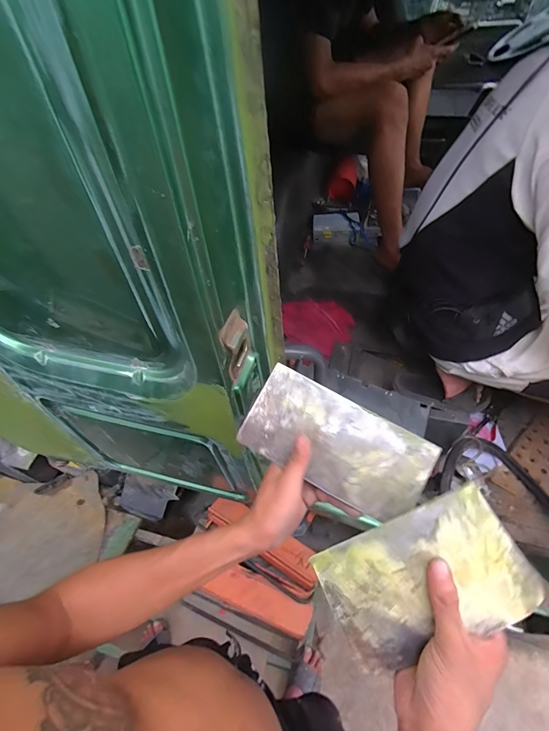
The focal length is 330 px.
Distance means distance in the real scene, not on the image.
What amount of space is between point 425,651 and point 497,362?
0.61m

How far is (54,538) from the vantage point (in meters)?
1.52

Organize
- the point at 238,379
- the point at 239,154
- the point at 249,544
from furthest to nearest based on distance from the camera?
1. the point at 238,379
2. the point at 249,544
3. the point at 239,154

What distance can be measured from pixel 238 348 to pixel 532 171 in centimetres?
47.8

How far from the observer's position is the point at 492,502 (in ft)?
3.35

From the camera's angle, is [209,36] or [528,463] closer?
[209,36]

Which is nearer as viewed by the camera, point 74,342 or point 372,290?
point 74,342

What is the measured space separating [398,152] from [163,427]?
0.99m

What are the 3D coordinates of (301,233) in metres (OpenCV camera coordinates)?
(0.101, -0.503, 1.273)

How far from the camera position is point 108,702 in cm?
22.7

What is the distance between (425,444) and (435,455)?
0.046 feet

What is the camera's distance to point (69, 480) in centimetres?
177.1

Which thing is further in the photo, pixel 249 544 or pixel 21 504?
pixel 21 504

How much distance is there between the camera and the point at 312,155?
108.8 centimetres

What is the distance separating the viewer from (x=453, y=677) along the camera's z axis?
251 millimetres

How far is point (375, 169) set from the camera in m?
1.01

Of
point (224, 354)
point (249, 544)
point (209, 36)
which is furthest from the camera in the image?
point (224, 354)

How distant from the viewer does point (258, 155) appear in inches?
11.98

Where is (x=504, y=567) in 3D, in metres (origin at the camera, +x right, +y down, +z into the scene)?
(0.195, 0.171, 0.283)

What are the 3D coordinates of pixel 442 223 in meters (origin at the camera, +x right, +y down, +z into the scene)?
(0.309, -0.262, 0.614)

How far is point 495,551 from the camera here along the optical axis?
0.29 meters

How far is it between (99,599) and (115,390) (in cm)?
30.0

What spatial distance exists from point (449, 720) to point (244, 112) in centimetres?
49.6
